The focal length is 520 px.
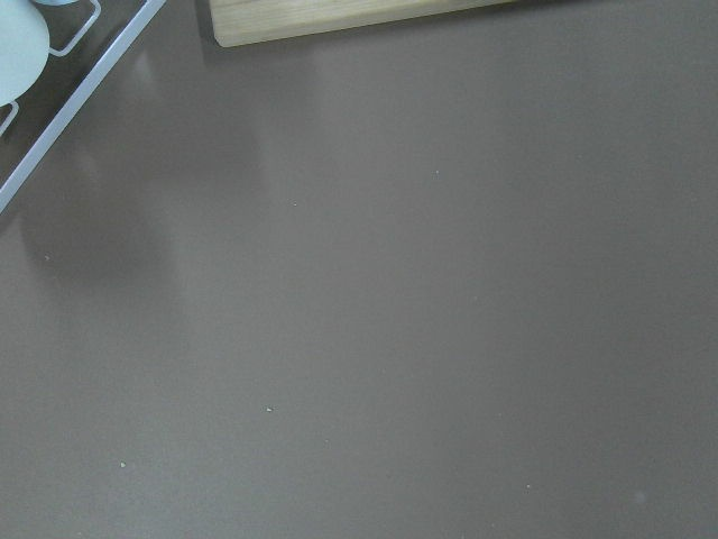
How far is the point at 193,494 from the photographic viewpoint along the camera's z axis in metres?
0.364

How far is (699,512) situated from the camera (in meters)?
0.362

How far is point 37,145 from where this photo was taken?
352 millimetres

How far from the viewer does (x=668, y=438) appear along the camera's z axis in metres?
0.361

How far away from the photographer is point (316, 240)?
1.176ft

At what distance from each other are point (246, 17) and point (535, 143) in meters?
0.209

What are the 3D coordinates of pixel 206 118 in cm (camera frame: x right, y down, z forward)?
(-10.4, -10.5, 35.7)

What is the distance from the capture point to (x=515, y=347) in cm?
35.9

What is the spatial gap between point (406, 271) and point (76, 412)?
0.819ft

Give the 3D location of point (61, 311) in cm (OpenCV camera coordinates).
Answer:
(-20.7, 2.7, 36.1)

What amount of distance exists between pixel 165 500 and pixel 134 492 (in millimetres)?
23

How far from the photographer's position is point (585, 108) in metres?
0.354

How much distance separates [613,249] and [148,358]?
0.328 metres

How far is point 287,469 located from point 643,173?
318mm

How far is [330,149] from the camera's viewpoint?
14.03 inches

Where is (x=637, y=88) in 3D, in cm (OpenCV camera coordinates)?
(18.9, -12.5, 35.3)

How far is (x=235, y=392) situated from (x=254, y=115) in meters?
0.191

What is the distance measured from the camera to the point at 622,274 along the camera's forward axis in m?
0.357
